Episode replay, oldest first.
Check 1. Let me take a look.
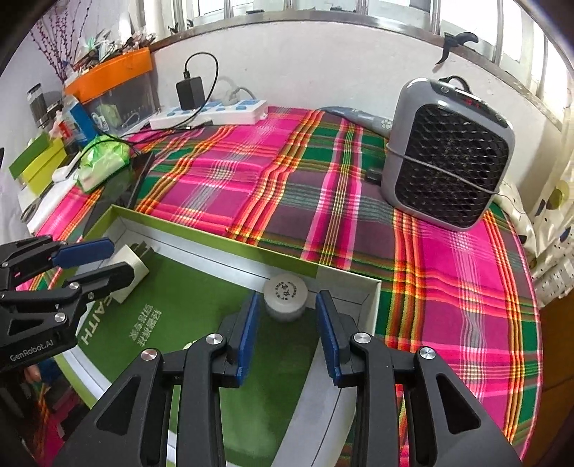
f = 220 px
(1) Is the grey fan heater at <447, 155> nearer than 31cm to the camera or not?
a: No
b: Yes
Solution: b
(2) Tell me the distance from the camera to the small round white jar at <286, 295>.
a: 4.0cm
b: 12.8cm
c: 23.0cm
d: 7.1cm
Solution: b
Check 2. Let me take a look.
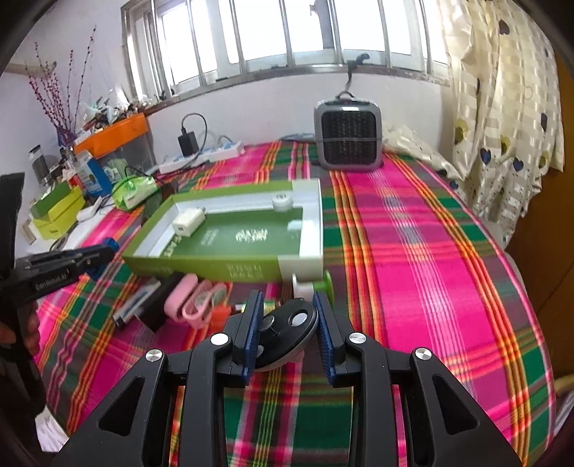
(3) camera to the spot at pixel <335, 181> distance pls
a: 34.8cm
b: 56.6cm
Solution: a
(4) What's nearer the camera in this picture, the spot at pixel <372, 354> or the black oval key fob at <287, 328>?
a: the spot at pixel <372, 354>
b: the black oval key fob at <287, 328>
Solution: a
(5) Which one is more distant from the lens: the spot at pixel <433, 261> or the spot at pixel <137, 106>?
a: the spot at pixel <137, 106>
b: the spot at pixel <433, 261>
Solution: a
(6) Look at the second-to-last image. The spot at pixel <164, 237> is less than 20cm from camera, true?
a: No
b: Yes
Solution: b
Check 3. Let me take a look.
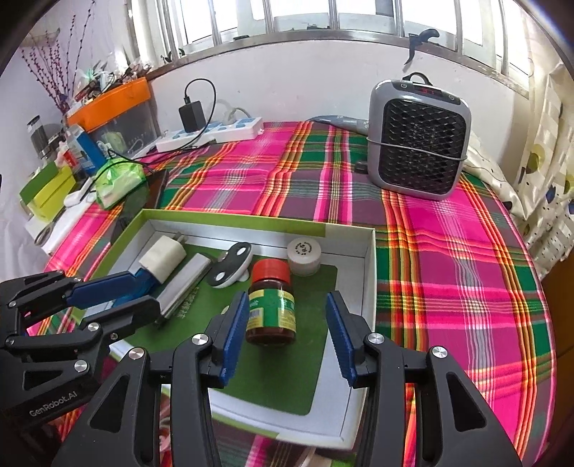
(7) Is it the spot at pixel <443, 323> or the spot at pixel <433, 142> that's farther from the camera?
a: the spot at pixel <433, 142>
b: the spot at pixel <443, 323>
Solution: a
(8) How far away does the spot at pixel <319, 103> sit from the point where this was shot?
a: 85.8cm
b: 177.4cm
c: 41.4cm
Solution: c
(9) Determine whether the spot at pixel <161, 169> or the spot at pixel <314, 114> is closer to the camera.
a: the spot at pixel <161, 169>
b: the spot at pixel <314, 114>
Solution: a
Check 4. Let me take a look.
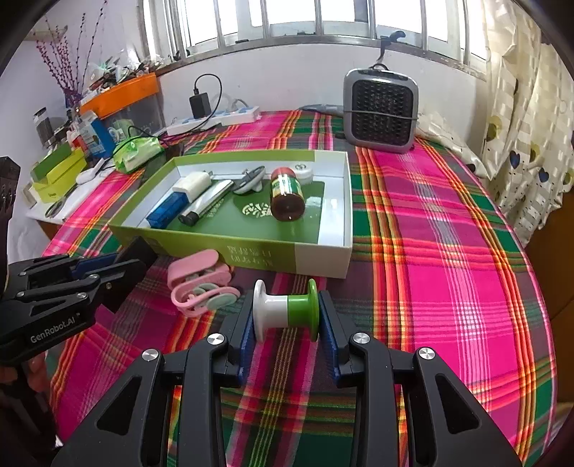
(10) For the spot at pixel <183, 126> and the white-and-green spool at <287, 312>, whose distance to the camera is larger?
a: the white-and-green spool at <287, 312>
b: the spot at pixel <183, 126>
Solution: b
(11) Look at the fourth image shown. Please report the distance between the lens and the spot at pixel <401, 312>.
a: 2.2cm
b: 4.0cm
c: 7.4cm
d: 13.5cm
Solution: d
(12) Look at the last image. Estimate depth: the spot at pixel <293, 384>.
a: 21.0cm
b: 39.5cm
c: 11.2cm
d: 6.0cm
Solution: c
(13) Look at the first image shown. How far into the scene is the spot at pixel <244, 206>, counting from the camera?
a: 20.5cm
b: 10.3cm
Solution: a
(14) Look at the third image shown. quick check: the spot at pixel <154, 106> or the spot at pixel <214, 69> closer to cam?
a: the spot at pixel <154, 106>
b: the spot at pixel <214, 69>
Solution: b
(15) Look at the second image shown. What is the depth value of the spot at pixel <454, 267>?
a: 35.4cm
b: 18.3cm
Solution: b
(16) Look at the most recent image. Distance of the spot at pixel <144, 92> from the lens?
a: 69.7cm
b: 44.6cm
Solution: b
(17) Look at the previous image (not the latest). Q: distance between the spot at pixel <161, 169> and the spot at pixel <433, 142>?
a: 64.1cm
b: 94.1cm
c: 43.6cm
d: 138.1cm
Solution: c
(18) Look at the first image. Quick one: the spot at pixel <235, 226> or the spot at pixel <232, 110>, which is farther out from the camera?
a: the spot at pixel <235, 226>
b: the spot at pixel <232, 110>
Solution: b
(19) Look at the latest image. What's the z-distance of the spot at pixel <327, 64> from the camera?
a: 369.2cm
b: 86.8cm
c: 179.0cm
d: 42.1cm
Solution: d
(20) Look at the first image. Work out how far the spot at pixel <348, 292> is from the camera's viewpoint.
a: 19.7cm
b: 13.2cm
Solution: b
